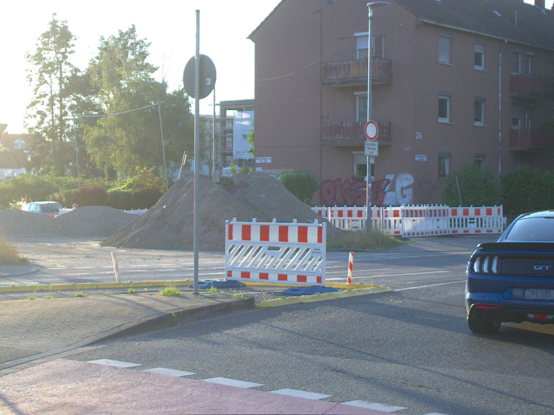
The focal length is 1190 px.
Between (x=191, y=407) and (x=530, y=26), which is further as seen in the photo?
(x=530, y=26)

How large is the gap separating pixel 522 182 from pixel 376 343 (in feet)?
143

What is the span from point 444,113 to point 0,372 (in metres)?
46.6

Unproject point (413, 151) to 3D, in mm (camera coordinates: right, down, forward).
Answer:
(6209, -2525, 54218)

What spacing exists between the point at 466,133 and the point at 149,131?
1093 inches

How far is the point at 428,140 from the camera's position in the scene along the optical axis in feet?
177

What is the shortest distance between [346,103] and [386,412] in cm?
4845

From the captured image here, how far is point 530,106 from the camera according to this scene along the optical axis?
62120 mm

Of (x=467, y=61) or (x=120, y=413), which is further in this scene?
(x=467, y=61)

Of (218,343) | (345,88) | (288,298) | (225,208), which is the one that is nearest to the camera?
(218,343)

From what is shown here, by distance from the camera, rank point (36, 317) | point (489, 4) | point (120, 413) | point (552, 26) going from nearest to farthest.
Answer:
point (120, 413), point (36, 317), point (489, 4), point (552, 26)

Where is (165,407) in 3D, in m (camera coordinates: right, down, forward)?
(-0.80, 1.43, 8.54)

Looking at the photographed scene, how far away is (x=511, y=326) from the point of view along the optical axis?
11.4 meters

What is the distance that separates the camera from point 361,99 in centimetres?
5598

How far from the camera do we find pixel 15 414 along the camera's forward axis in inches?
323

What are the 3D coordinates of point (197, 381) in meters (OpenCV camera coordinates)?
(-0.65, 1.41, 9.69)

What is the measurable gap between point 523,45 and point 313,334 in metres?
50.5

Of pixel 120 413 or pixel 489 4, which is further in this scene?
pixel 489 4

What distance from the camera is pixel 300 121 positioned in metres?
58.1

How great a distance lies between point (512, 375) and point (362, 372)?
132cm

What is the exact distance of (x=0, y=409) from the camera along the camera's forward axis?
8437 mm

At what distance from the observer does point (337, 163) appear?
56.8 m

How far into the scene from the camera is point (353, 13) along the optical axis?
184 feet
